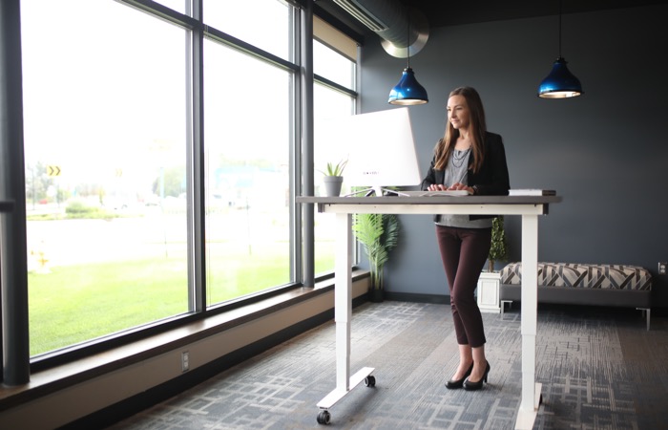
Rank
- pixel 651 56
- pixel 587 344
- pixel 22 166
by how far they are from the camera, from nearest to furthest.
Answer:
pixel 22 166
pixel 587 344
pixel 651 56

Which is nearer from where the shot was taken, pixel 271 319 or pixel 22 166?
pixel 22 166

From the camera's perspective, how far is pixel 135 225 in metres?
3.49

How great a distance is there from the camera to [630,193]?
231 inches

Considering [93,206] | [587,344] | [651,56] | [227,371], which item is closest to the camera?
[93,206]

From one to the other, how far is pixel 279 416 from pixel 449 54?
187 inches

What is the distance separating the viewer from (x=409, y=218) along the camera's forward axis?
6.68 m

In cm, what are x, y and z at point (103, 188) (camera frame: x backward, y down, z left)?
(-325, -15, 129)

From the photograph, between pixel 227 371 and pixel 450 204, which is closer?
pixel 450 204

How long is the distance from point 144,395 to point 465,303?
71.1 inches

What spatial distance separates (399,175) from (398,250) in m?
3.81

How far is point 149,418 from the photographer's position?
3.00 meters

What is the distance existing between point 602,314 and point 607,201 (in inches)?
45.4

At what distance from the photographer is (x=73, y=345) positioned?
3006mm

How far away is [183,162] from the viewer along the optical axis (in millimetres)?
3832

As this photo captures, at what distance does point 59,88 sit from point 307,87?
8.70ft

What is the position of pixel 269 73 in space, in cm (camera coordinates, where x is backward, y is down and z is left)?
(-491, -120, 54)

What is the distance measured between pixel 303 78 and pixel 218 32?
133 cm

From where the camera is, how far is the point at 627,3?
5781mm

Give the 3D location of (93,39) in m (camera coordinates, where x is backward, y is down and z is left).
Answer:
(-3.14, -0.95, 1.30)

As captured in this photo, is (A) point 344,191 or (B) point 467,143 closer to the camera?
(B) point 467,143

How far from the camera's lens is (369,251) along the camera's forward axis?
21.6 feet

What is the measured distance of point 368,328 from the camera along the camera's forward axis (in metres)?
5.14
